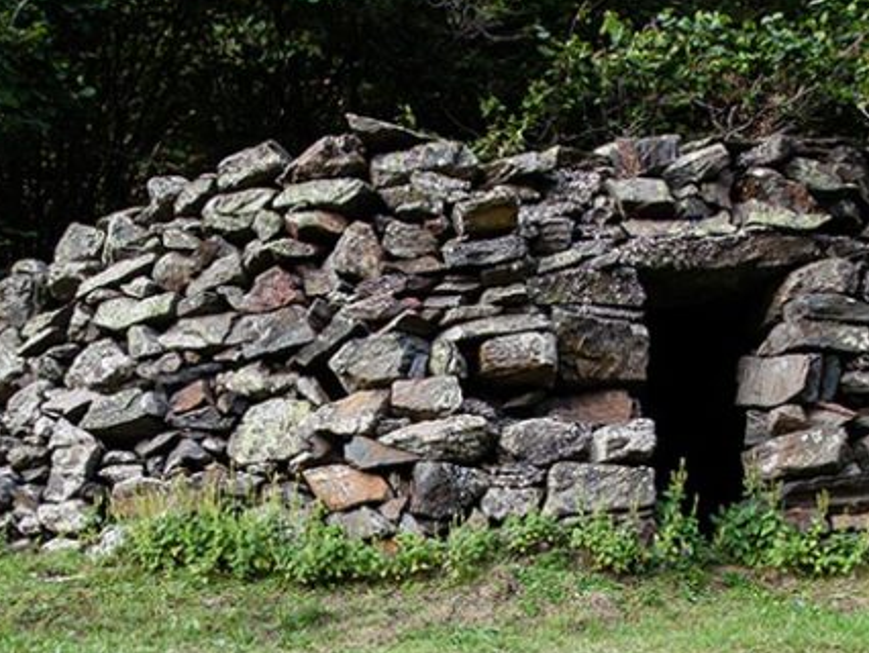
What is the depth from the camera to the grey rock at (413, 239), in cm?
612.5
